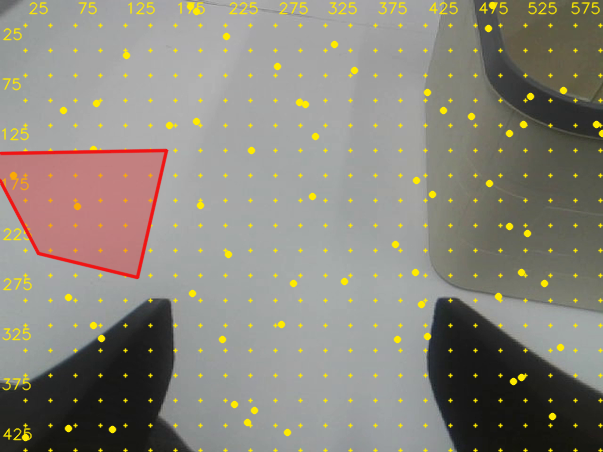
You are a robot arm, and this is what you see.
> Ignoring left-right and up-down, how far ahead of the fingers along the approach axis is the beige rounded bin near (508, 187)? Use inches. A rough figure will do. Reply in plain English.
Only counting the approach direction, the beige rounded bin near (508, 187) is forward of the fingertip plane by 7 inches.
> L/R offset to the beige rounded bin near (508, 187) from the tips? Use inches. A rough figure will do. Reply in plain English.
The left/right displacement of the beige rounded bin near (508, 187) relative to the tool tip is 5 inches right.
